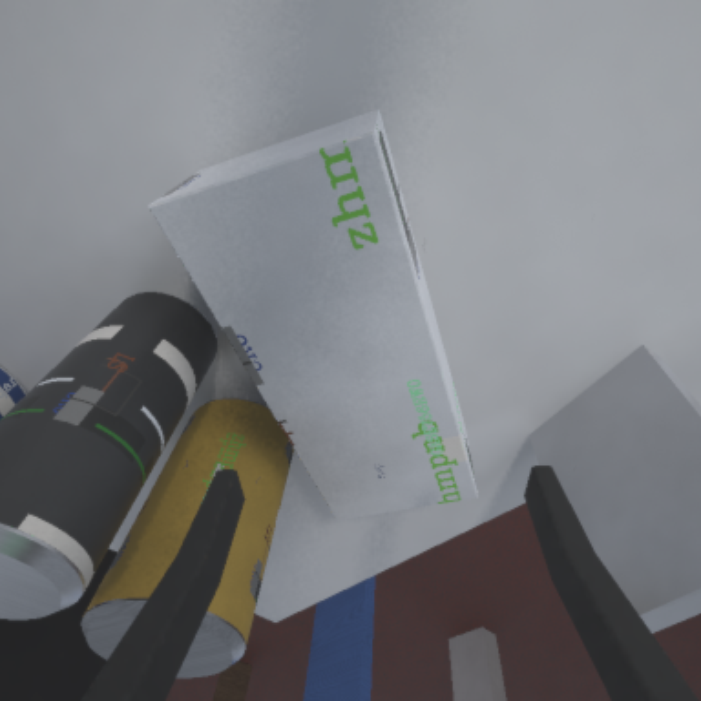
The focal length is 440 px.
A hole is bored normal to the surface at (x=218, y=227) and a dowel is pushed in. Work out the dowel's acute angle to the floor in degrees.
90°.

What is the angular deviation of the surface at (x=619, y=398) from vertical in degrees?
0°.

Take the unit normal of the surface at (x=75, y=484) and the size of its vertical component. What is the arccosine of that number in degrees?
90°.

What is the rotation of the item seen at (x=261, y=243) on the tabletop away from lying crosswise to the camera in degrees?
71°.

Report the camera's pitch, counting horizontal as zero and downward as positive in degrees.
54°.

